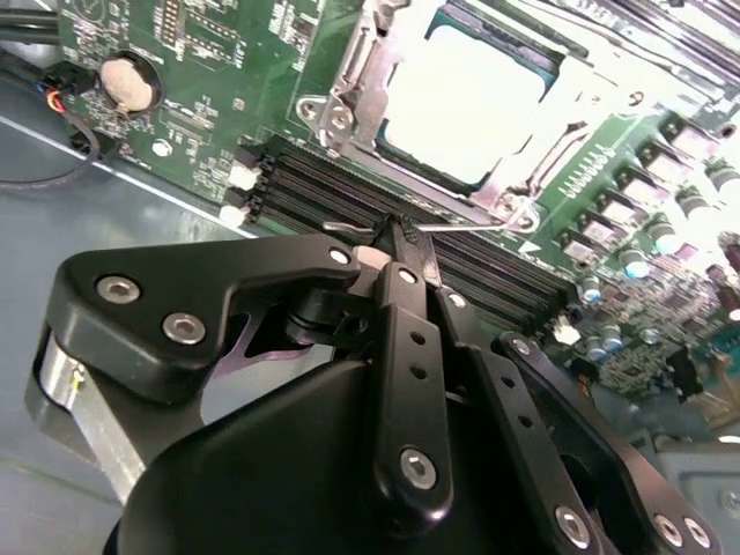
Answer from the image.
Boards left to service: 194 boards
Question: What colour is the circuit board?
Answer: The circuit board is green.

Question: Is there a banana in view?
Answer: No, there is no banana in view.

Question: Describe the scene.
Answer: A black robotic gripper with several jointed fingers reaches over a computer motherboard. Its fingertips are at a thin metal rod near the processor socket, beside a row of black memory slots. Capacitors and other small components fill the right side of the board.

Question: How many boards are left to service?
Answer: 194 boards

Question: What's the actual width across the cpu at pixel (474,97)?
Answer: Roughly 48 mm.

